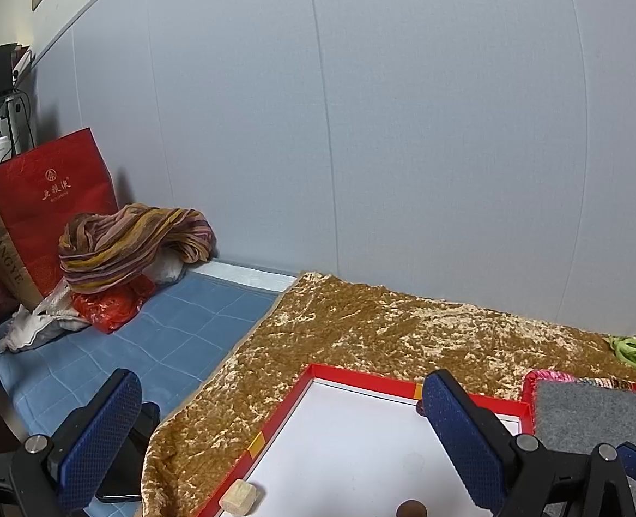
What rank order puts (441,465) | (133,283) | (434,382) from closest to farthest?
(434,382) < (441,465) < (133,283)

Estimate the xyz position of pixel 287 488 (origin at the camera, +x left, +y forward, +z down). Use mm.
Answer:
(23, 255, 210)

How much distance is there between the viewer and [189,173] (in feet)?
2.170

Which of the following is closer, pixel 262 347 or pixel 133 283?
pixel 262 347

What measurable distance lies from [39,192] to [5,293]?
231 mm

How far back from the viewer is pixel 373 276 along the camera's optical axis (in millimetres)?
567

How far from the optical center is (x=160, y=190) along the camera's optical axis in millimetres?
725

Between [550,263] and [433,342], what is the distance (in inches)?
8.66

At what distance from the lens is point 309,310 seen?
51.3cm

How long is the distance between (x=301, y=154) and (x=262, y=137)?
8.0 cm

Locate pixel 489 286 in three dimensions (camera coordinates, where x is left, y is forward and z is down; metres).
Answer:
(-0.269, 0.477, 0.041)

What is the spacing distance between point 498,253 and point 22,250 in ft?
2.768

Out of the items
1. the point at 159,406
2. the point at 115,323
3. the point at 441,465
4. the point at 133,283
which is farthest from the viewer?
the point at 133,283

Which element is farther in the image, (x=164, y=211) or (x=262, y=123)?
(x=164, y=211)

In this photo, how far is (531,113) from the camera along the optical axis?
354 millimetres

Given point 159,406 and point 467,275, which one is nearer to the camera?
point 159,406

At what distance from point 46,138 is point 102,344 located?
1.034 meters

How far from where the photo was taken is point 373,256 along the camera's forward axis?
1.812ft

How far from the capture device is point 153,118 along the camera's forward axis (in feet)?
2.113

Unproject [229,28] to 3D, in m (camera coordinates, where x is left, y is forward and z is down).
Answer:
(0.146, 0.484, -0.415)

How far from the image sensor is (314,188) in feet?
1.812

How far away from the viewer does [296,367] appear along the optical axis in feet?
1.359

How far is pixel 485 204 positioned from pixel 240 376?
41.0 centimetres
